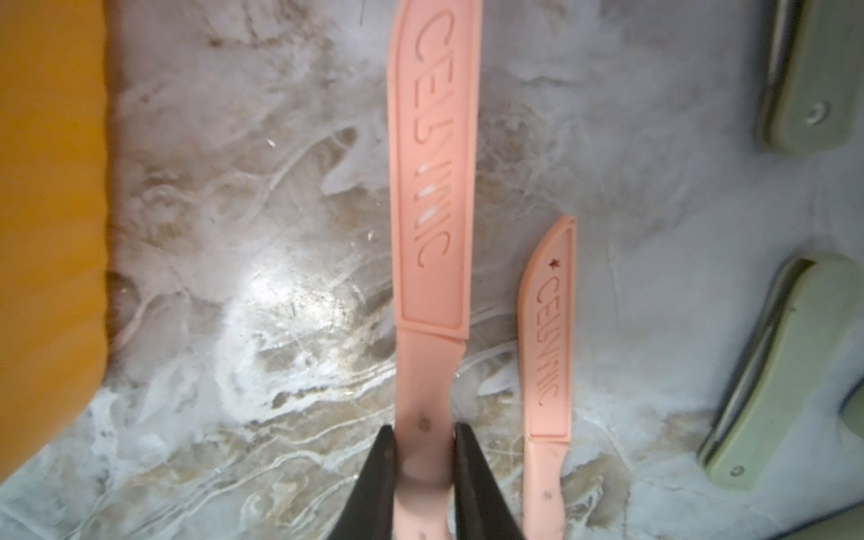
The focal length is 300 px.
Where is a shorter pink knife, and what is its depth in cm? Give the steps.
Position in the image: (549, 337)
Endpoints: (520, 377), (571, 378)
Size in the image = √((571 − 520)² + (378 − 377)²) = 51 px
Actual size ≈ 2.0 cm
Distance = focal length × actual size ÷ size in the image = 300 × 2.0 ÷ 51 = 11.8 cm
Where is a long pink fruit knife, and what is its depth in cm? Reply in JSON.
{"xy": [434, 186], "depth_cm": 7.2}
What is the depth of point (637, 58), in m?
0.09
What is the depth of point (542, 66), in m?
0.09
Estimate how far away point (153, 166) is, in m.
0.09
